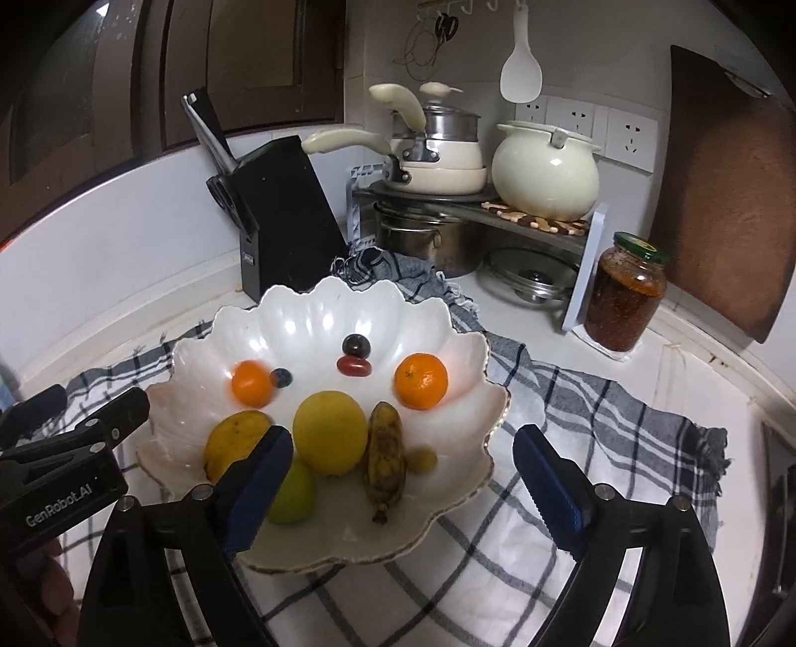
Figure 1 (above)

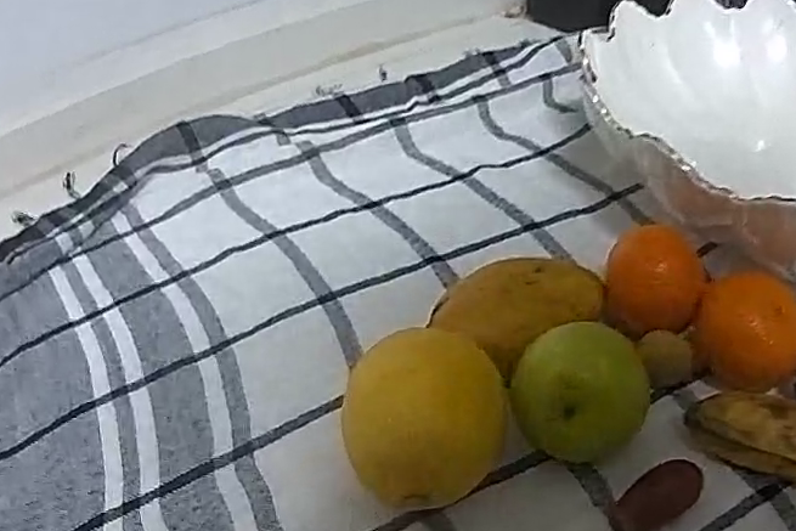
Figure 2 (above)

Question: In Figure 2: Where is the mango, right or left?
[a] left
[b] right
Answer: [b] right

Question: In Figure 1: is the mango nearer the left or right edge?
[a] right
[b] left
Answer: [b] left

